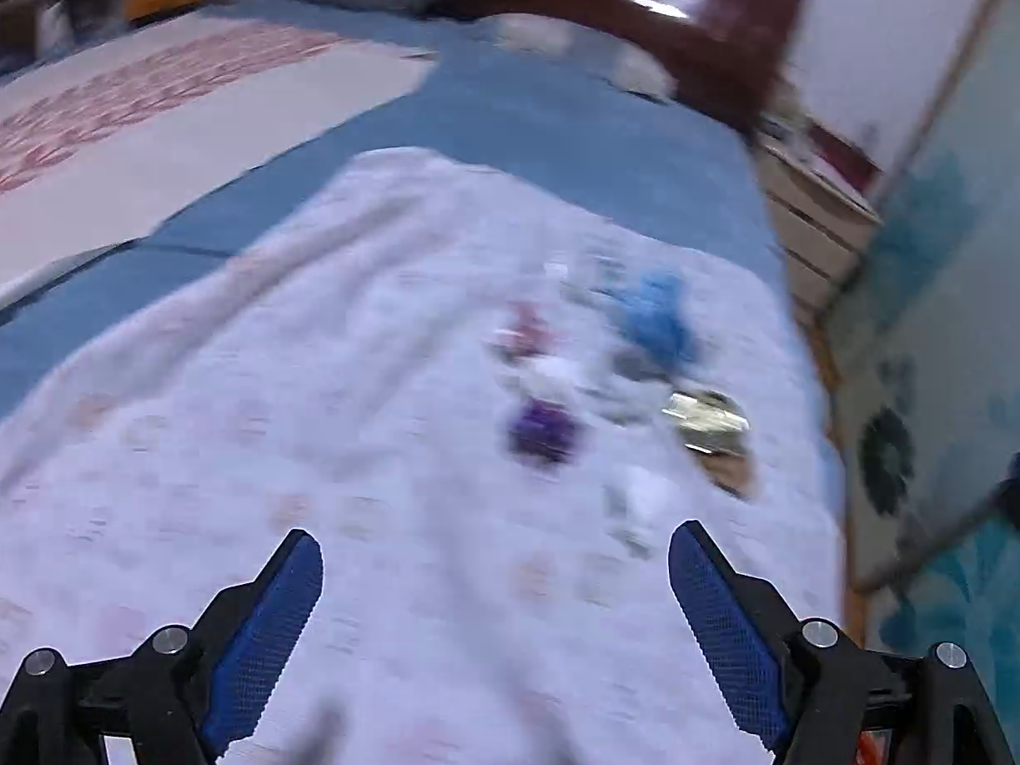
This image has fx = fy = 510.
in the frame, does the shiny gold wrapper at (706, 416) sit left or right of the purple wrapper at (541, 430)?

right

Does the purple wrapper at (541, 430) have a width below 10 cm? (yes/no)

yes

